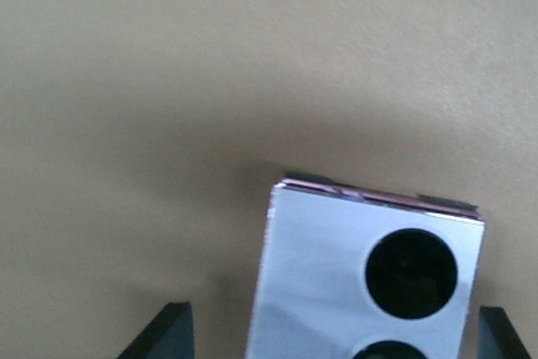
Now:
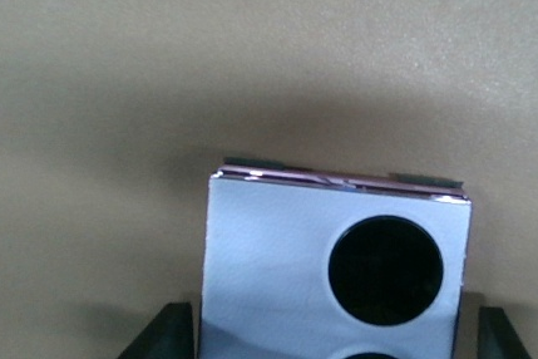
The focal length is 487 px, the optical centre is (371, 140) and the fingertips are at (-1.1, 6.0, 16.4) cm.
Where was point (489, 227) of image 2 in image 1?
[497, 245]
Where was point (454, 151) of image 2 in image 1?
[472, 179]
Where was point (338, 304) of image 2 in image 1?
[370, 298]
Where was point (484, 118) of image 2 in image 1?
[498, 155]
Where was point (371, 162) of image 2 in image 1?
[403, 183]
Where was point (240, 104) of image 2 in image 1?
[298, 128]
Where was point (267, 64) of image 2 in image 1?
[324, 97]
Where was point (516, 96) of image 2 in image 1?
[525, 138]
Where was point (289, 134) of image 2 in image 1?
[335, 155]
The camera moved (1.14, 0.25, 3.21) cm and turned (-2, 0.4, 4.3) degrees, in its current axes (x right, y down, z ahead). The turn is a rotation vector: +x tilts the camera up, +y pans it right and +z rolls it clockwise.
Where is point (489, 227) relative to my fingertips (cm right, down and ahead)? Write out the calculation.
Same point in image 1: (497, 245)
Lens distortion: small
With the camera's turn undone = (497, 245) rotated by (2, -0.4, -4.3) degrees = (499, 218)
Disparity in x = 499 - 489 = 10 px
Pixels from centre = 499 - 371 = 128 px
Depth = (focal length × move right - pixels from centre × move ahead) / disparity = (487 × 1.14 - 128 × 3.21) / 10 = (555.18 - 410.88) / 10 = 144.3 / 10 = 14.4 cm
Right of the camera = (x - centre x) × depth / focal length = (489 - 371) × 14.4 / 487 = 3.5 cm
Down from the camera = (y - centre y) × depth / focal length = (227 - 140) × 14.4 / 487 = 2.6 cm
Offset = (right, down, depth) - fingertips = (3.5, 2.6, 14.4) - (-1.1, 6.0, 16.4) = (4.6, -3.4, -2.0) cm
Would closing now pinch that exact spot? no
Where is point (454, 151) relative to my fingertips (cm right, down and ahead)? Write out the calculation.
Same point in image 1: (472, 179)
Lens distortion: small
With the camera's turn undone = (472, 179) rotated by (2, -0.4, -4.3) degrees = (470, 154)
Disparity in x = 470 - 454 = 16 px
Pixels from centre = 470 - 371 = 99 px
Depth = (focal length × move right - pixels from centre × move ahead) / disparity = (487 × 1.14 - 99 × 3.21) / 16 = (555.18 - 317.79) / 16 = 237.39 / 16 = 14.8 cm
Right of the camera = (x - centre x) × depth / focal length = (454 - 371) × 14.8 / 487 = 2.5 cm
Down from the camera = (y - centre y) × depth / focal length = (151 - 140) × 14.8 / 487 = 0.3 cm
Offset = (right, down, depth) - fingertips = (2.5, 0.3, 14.8) - (-1.1, 6.0, 16.4) = (3.6, -5.7, -1.6) cm
Would closing now pinch that exact spot? no
